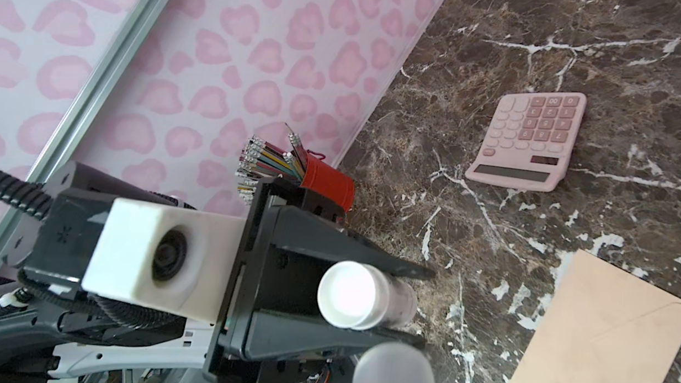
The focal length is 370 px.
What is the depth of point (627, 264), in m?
0.38
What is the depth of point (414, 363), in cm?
10.3
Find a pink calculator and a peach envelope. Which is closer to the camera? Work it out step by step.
Pink calculator: at (528, 139), depth ≈ 48.2 cm
Peach envelope: at (605, 361), depth ≈ 36.0 cm
Depths: 36.0 < 48.2
Closer to the camera: peach envelope
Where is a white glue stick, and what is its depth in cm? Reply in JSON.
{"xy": [358, 294], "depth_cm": 14.8}
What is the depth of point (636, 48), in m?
0.47
